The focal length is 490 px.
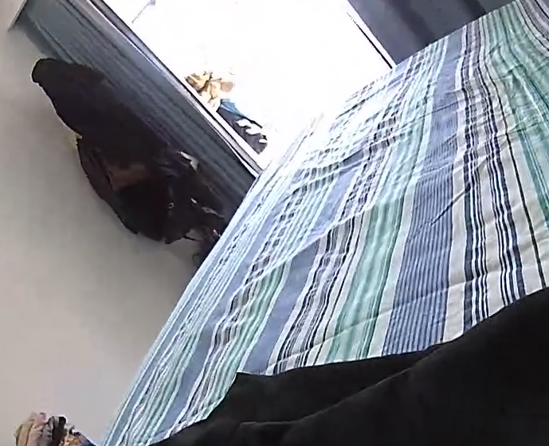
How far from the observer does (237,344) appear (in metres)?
0.595

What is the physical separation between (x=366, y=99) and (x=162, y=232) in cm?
160.9

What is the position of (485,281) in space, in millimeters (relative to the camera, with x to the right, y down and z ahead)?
(148, 38, 321)

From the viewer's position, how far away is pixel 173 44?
10.679ft

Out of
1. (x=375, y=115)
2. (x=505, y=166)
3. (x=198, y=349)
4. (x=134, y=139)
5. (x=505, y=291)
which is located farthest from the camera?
(x=134, y=139)

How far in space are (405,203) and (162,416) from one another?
0.423 metres

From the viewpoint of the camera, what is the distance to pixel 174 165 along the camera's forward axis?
8.529ft

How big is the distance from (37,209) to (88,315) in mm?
622

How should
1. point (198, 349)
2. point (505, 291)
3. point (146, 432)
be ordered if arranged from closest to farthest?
point (505, 291) → point (146, 432) → point (198, 349)

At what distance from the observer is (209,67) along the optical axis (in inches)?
133.13

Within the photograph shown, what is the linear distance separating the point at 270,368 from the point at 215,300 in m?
0.405

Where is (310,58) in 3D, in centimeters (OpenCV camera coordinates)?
(17.0, -108.6, 310.4)

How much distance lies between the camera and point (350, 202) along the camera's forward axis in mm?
712

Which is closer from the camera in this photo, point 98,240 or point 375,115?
point 375,115

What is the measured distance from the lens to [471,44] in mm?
1181

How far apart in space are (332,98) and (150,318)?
1780 mm

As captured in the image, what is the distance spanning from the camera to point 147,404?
0.718 meters

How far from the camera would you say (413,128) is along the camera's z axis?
0.818m

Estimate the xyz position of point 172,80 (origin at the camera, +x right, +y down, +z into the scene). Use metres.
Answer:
(-0.656, -0.889, 2.901)

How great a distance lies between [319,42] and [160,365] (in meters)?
2.642

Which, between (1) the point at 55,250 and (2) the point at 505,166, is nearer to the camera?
(2) the point at 505,166

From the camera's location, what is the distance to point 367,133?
1.019 metres

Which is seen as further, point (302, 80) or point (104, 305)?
point (302, 80)
